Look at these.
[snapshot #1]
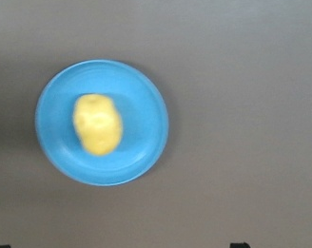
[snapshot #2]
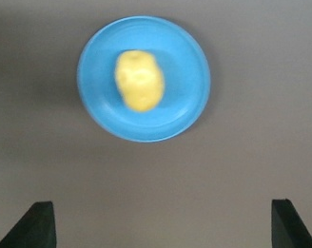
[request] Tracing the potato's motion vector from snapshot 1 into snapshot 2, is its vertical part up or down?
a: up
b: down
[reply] a
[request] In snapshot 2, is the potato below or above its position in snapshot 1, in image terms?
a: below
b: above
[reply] b
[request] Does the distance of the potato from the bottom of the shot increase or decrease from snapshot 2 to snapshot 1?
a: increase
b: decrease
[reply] b
